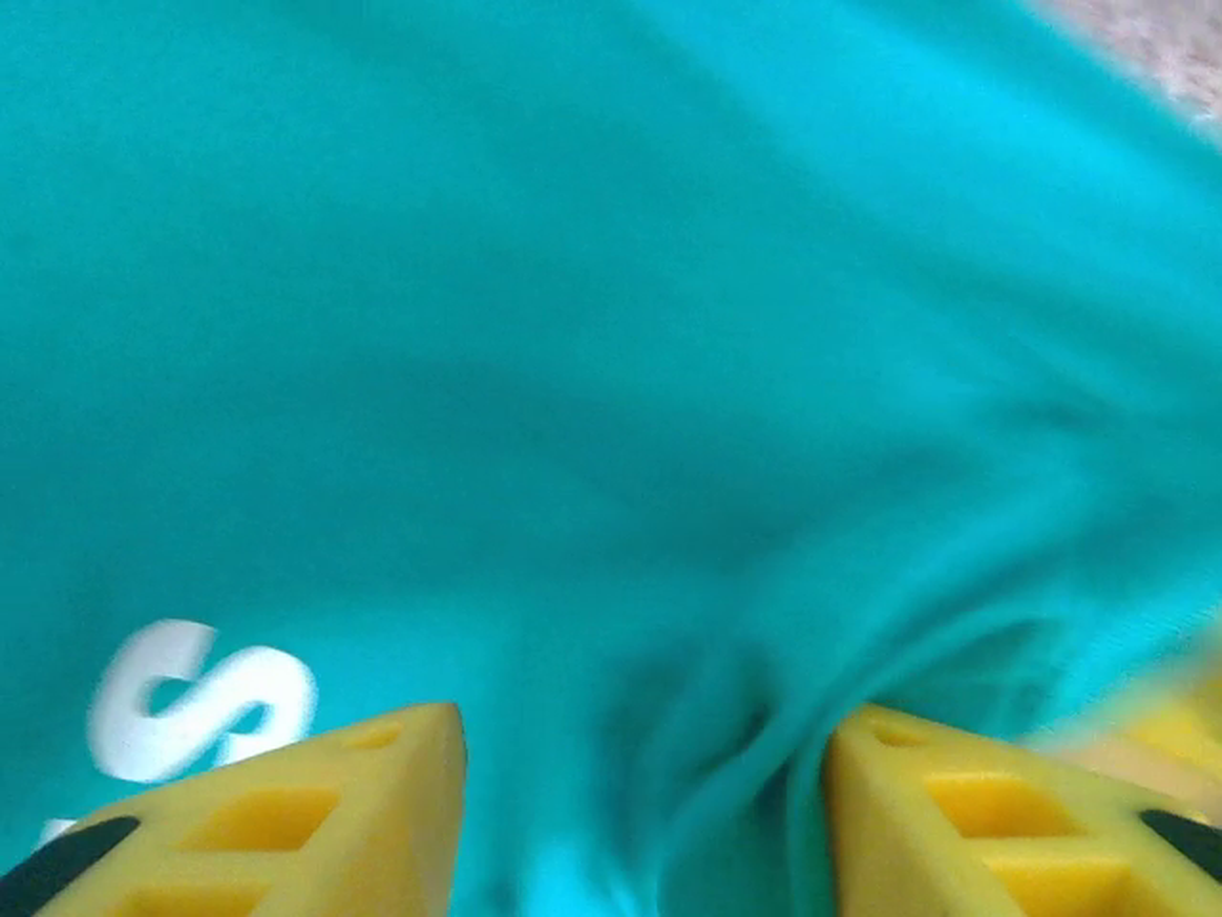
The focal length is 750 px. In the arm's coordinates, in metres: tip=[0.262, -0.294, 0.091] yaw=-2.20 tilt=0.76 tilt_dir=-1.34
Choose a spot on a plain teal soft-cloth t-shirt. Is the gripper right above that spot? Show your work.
Plain teal soft-cloth t-shirt: at (659, 383)
Where the gripper would land: (464, 667)
Offset right in the picture ≈ 0.038 m
Offset up in the picture ≈ 0.058 m
Picture right, in the arm's axes = (cos(yaw), sin(yaw)) = (cos(-2.20), sin(-2.20)) = (-0.589, -0.808)
Picture up, in the arm's axes = (-sin(yaw), cos(yaw)) = (0.808, -0.589)
Move = offset right * picture right + offset up * picture up = 0.038 * (-0.589, -0.808) + 0.058 * (0.808, -0.589) = (0.024, -0.065) m
Goal = tip + move = (0.262, -0.294) + (0.024, -0.065) = (0.286, -0.359) m
Length of the move = sqrt(0.024^2 + (-0.065)^2) = 0.069 m
Lined up (within 0.02 m)? 0.069 >= 0.02, so no
